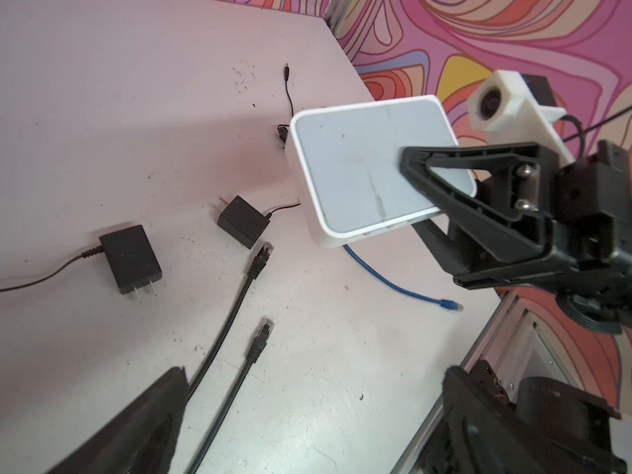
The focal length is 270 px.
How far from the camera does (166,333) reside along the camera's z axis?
25.2cm

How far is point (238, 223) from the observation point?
0.30 meters

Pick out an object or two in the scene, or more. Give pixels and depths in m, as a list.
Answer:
- black adapter (242, 219): 0.303 m
- plug (265, 250): 0.314 m

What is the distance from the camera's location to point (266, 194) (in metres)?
0.36

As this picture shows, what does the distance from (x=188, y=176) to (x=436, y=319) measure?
40.9cm

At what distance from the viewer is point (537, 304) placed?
0.54 metres

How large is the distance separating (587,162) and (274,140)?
354 mm

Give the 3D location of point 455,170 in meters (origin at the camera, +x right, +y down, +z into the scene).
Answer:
(0.082, -0.037, 0.156)

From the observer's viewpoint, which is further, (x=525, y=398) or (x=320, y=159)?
(x=525, y=398)

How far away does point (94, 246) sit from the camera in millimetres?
250

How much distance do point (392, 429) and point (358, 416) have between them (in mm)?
50

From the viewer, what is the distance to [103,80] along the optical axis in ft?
1.04

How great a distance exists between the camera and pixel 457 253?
179mm

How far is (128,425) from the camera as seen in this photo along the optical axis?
6.6 centimetres

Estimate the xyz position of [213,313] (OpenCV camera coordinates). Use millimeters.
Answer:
(-107, 74, 277)

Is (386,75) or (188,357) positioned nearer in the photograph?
(188,357)

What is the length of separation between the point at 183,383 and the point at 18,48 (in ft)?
1.37
